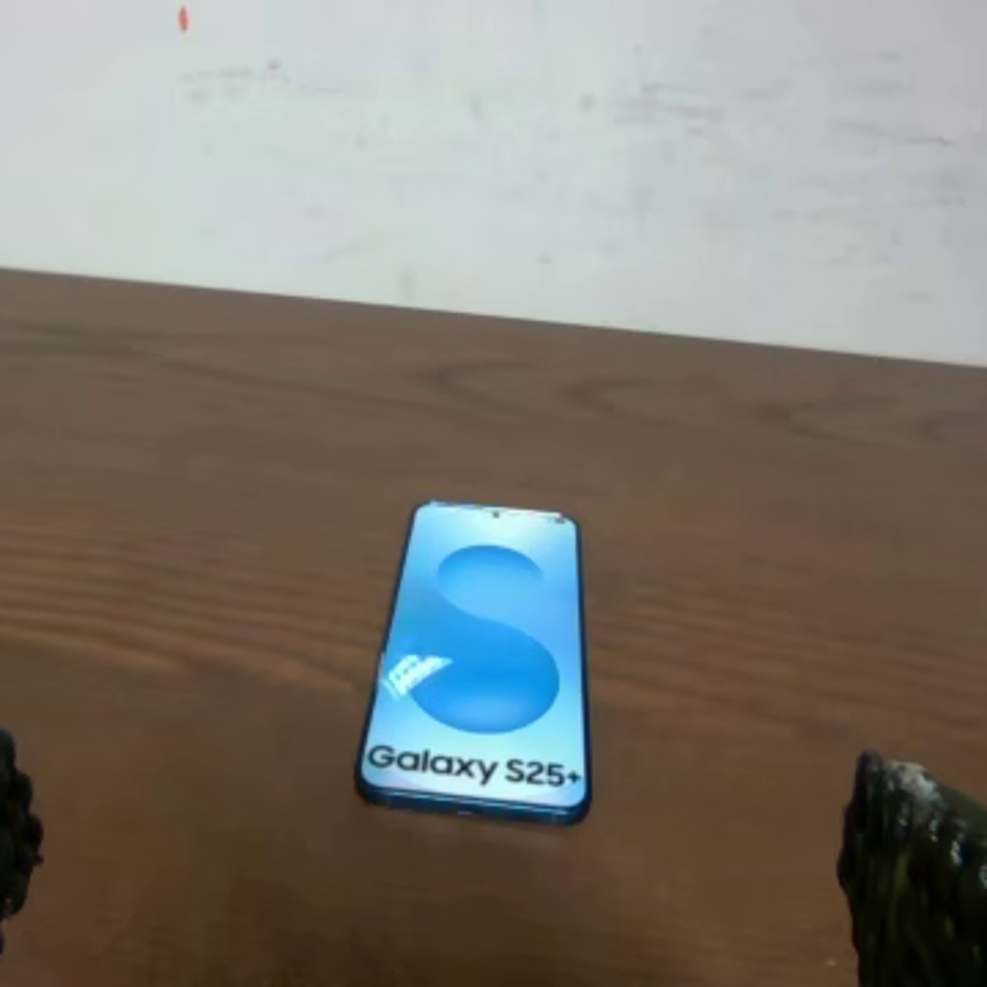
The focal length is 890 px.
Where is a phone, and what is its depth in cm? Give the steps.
Position in the image: (478, 716)
Endpoints: (381, 651), (586, 669)
Apparent span = √((586 - 381)² + (669 - 651)²) = 206 px
Actual span ≈ 7.5 cm
Distance from the camera = focal length · actual span / apparent span = 890 · 7.5 / 206 = 32.4 cm
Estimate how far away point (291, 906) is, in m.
0.252
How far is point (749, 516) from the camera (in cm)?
43.0
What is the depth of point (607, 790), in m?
0.292
